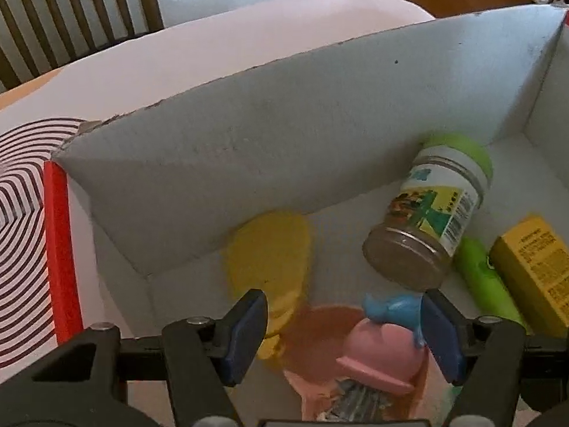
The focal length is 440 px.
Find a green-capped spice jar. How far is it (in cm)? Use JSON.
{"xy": [412, 249], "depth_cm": 20.3}
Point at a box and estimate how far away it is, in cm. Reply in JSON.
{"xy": [554, 294], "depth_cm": 19.9}
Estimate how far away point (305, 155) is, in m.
0.221
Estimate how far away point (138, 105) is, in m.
0.314
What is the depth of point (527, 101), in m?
0.274
